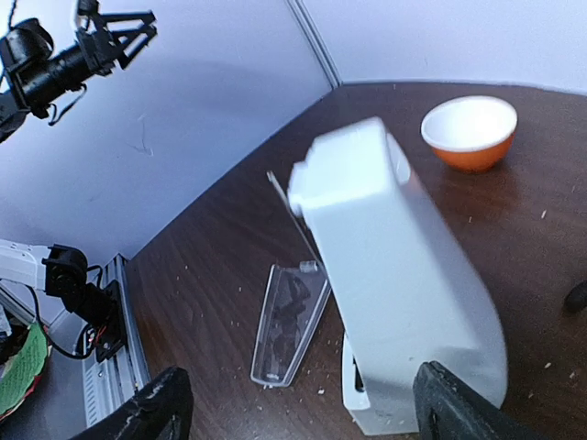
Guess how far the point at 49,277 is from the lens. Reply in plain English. The camera is separated from the point at 49,277 by 0.359m.
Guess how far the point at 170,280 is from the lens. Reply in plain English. The camera is separated from the point at 170,280 by 0.461m.
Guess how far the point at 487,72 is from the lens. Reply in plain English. The camera is separated from the point at 487,72 by 0.452m.
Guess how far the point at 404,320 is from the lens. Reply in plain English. The camera is separated from the point at 404,320 by 0.095m.
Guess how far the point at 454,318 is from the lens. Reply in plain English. The camera is separated from the point at 454,318 by 0.092m.
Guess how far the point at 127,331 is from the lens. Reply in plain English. The camera is separated from the point at 127,331 by 0.411m.
